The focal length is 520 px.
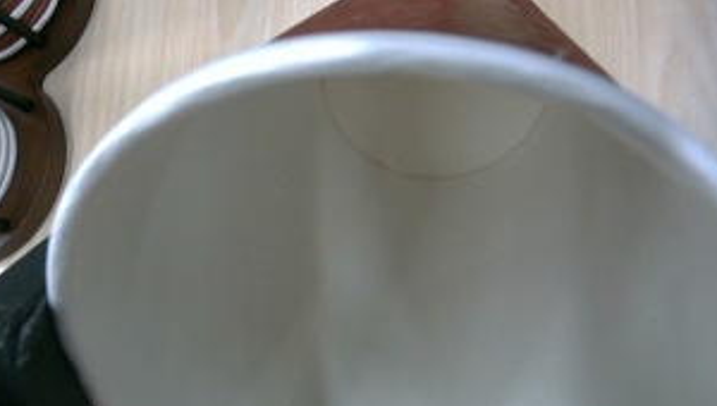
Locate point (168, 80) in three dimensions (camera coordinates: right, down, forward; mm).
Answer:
(-96, -62, 255)

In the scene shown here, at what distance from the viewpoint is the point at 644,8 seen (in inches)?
8.14

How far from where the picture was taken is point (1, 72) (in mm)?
267

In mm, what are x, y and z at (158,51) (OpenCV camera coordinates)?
(-104, -79, 260)

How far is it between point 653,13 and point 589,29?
0.02m

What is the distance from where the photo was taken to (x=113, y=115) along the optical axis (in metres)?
0.26

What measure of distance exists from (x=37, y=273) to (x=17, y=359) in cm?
1.1

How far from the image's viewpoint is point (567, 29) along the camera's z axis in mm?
212

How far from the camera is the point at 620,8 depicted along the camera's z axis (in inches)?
8.23

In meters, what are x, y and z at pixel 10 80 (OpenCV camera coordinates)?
(-0.189, -0.067, 0.265)

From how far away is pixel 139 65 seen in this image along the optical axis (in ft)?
0.86

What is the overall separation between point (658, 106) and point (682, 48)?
2.4 centimetres

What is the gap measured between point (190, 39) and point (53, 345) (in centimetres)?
22.9

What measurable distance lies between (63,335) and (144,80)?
0.23 m

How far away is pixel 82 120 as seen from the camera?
263 mm

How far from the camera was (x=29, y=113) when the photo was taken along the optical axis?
0.26m

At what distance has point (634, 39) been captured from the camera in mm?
205
